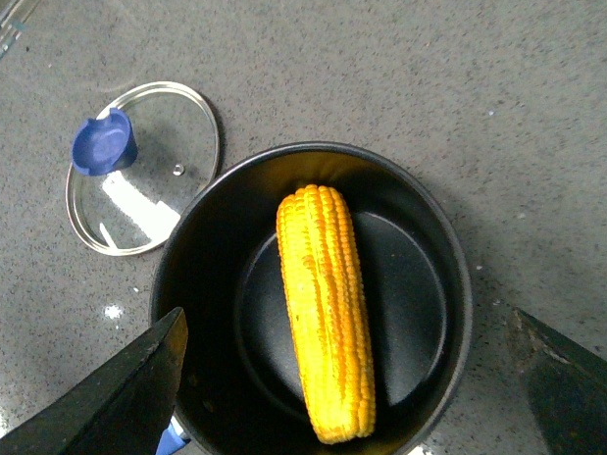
<question>What's the distance from my viewpoint to the spot at pixel (294, 75)?</question>
<answer>13.3 inches</answer>
<question>What's the 3D distance the spot at pixel (294, 75) to the spot at pixel (130, 345)?</question>
<answer>11.8 inches</answer>
<question>Checking: how far is the spot at pixel (374, 307) from my camera right now?</question>
<answer>10.2 inches</answer>
<question>Identify the one closer to the camera: the spot at pixel (12, 271) or the spot at pixel (87, 9).</question>
<answer>the spot at pixel (12, 271)</answer>
<question>How far away from the viewer does the spot at pixel (65, 145) sit?</question>
<answer>16.5 inches</answer>
